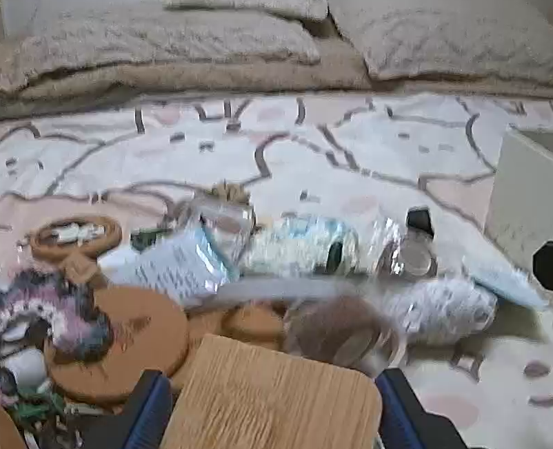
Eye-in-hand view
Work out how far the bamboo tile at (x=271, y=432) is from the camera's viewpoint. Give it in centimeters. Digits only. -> 9.9
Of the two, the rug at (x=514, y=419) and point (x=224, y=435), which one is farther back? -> rug at (x=514, y=419)
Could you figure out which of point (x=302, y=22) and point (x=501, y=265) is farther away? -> point (x=302, y=22)
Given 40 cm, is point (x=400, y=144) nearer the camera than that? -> No.
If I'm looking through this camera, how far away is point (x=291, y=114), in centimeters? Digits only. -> 66.4
